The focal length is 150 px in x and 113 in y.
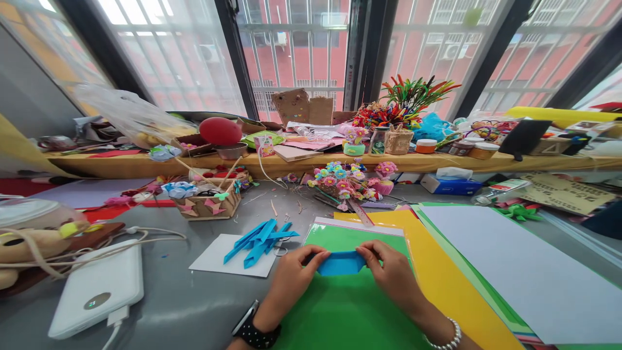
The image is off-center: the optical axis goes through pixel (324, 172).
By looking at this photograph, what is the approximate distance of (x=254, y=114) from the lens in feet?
3.284

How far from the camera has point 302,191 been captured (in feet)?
1.735

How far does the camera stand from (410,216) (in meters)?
0.397

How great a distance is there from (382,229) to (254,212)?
333 millimetres

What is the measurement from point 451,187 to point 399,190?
160 millimetres

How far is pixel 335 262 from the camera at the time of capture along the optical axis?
243mm

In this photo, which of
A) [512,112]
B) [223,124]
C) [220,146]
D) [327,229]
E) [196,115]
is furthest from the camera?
[512,112]

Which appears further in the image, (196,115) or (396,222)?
(196,115)

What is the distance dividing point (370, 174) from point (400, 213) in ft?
0.757

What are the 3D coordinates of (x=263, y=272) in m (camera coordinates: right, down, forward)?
(-0.105, 0.230, 0.266)

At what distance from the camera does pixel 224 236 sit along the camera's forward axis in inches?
13.29

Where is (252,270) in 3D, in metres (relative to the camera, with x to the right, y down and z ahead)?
(-0.125, 0.227, 0.269)

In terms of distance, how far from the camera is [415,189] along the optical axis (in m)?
0.587

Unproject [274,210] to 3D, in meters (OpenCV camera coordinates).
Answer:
(-0.140, 0.141, 0.429)

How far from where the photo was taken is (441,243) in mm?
330

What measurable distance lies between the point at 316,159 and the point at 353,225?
278mm

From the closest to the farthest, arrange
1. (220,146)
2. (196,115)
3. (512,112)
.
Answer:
(220,146)
(196,115)
(512,112)

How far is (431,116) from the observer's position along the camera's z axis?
641 mm

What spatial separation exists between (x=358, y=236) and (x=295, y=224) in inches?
6.03

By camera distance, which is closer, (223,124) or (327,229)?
(327,229)

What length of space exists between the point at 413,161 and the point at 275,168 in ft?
1.565

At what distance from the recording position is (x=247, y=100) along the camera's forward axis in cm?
94.4

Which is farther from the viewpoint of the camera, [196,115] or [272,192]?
[196,115]
